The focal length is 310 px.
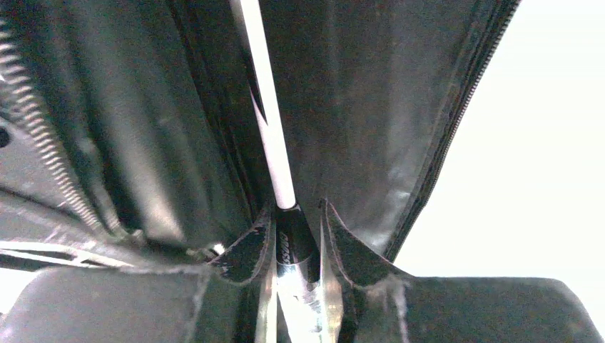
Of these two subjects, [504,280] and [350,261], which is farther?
[350,261]

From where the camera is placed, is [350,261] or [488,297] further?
[350,261]

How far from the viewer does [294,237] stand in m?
0.12

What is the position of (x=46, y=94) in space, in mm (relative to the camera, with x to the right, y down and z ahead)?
(-86, -26, 101)

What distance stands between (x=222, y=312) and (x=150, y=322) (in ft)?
0.04

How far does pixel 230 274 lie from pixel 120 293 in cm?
3.8

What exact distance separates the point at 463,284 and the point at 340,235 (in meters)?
0.07

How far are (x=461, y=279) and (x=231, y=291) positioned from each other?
2.9 centimetres

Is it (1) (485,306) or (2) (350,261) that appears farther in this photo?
(2) (350,261)

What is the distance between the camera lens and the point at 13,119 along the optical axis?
0.322 feet

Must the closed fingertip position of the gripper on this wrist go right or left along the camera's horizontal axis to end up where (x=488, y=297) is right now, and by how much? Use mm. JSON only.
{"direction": "right", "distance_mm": 21}

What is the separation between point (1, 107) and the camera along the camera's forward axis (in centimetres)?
9.7

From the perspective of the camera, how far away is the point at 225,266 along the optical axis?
0.07 metres

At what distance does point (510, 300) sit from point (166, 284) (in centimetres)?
3.6

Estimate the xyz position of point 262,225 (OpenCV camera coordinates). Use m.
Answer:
(-0.015, 0.019, 0.108)

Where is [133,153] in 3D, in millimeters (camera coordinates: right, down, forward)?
(-79, -8, 140)

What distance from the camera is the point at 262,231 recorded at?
0.10 m

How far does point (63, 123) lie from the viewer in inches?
4.16

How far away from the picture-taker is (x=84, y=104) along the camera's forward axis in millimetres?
111

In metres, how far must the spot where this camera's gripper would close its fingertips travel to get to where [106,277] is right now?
0.12

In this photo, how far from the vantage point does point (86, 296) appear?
0.103 feet

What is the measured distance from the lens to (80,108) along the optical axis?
11.0 centimetres

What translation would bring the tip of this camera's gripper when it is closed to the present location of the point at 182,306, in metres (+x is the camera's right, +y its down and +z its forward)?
(-0.011, -0.003, -0.118)
